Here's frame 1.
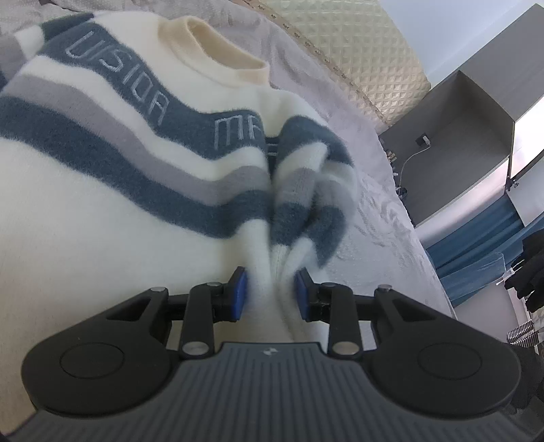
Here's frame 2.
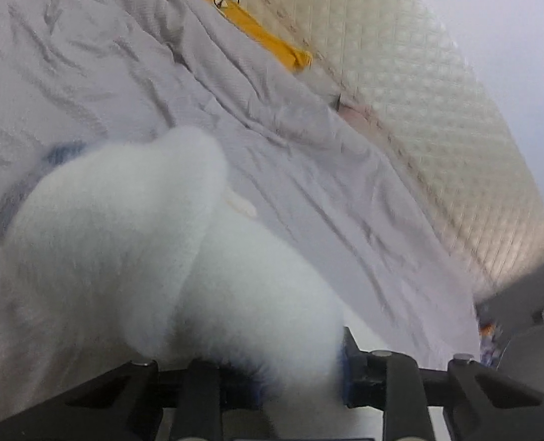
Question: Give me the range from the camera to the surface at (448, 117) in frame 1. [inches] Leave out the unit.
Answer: 47.8

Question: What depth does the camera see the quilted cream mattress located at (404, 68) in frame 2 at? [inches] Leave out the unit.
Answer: 40.6

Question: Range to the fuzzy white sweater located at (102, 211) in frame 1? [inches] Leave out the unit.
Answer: 4.8

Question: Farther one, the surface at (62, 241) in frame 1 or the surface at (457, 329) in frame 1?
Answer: surface at (62, 241) in frame 1

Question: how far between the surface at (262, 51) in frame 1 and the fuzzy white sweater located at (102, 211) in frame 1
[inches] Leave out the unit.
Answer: 20.6

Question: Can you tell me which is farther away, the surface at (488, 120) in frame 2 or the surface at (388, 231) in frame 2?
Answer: surface at (488, 120) in frame 2

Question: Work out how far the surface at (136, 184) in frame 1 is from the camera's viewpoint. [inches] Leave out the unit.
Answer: 5.8

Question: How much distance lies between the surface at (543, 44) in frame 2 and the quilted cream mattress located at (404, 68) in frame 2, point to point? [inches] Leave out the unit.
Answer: 23.0

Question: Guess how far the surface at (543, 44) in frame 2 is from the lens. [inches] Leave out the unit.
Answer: 38.6

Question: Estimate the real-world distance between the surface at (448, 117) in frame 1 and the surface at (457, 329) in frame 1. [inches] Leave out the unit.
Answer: 65.7

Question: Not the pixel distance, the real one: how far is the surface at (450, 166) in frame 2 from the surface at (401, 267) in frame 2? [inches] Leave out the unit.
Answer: 18.5

